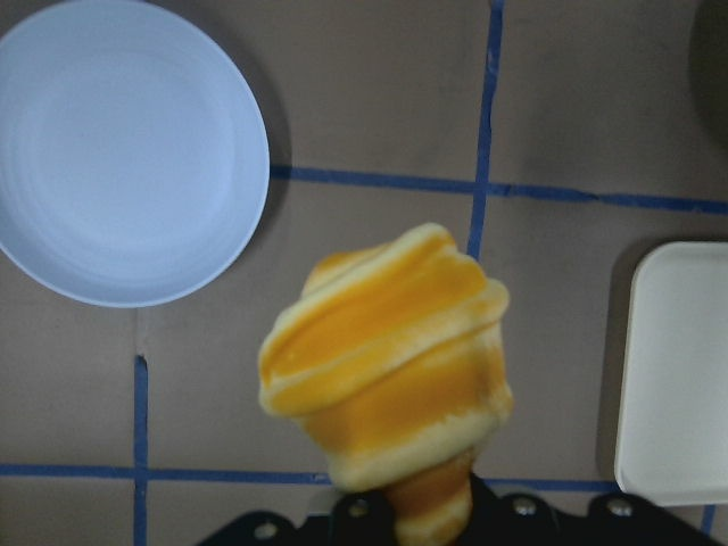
Question: Depth reading at point [691, 80], in cm? Round it. Answer in JSON.
Answer: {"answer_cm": 40}

Question: Depth reading at point [367, 314], in cm? Round it. Answer in JSON.
Answer: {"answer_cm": 11}

Question: Depth reading at point [347, 456], in cm? Round it. Answer in JSON.
Answer: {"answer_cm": 11}

Question: Depth reading at point [65, 122], in cm? Round it. Answer in JSON.
Answer: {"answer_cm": 37}

Question: Depth reading at point [339, 287], in cm? Round it. Answer in JSON.
Answer: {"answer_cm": 12}

Question: Depth reading at point [306, 115], in cm? Round it. Answer in JSON.
Answer: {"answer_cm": 38}

Question: What depth does the camera see point [139, 317] at, in cm? Round it. Answer in JSON.
Answer: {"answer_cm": 40}

Question: Please determine how far apart point [65, 122] and point [306, 115] are. I need it in cm. Round it. Answer in JSON.
Answer: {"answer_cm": 17}

